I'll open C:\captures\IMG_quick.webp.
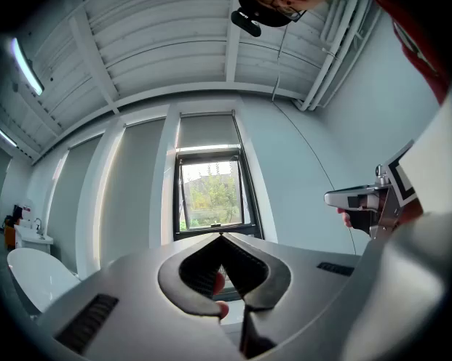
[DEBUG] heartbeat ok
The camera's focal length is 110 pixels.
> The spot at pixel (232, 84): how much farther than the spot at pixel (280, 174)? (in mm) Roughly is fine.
300 mm
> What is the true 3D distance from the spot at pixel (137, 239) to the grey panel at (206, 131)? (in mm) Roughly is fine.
1335 mm
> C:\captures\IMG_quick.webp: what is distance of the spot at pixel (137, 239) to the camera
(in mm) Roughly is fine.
733 mm
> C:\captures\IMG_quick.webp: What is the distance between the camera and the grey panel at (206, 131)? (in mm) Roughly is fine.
1250 mm
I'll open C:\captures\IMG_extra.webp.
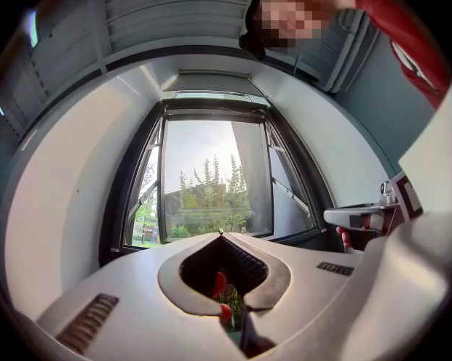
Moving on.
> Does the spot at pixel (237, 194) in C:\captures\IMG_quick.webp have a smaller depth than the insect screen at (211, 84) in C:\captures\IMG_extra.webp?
no
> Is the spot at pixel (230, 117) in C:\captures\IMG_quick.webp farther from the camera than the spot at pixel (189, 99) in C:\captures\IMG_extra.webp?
yes
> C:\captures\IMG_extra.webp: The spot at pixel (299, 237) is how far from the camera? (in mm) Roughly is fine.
288 mm
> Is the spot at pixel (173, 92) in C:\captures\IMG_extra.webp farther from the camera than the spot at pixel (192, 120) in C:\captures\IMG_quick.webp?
no
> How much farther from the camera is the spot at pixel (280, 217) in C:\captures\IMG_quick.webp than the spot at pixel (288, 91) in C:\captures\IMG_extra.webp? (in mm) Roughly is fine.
215 mm
